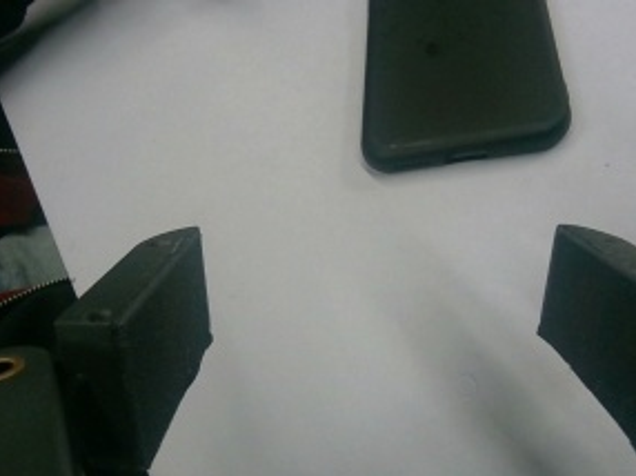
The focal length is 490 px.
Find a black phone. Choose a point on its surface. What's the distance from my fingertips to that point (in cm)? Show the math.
Where the fingertips would meet: at (379, 294), depth ≈ 11.2 cm
Black phone: at (465, 103), depth ≈ 18.4 cm
Ahead = object depth - fingertip depth = 18.4 - 11.2 = 7.2 cm
Right of the fingertips ≈ 3.8 cm
Down from the fingertips ≈ -6.9 cm
Total distance = √(ahead² + right² + down²) = √(7.2² + 3.8² + (-6.9)²) = 10.7 cm
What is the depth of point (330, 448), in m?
0.150
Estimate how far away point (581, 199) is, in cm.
16.1
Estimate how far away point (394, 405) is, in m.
0.150
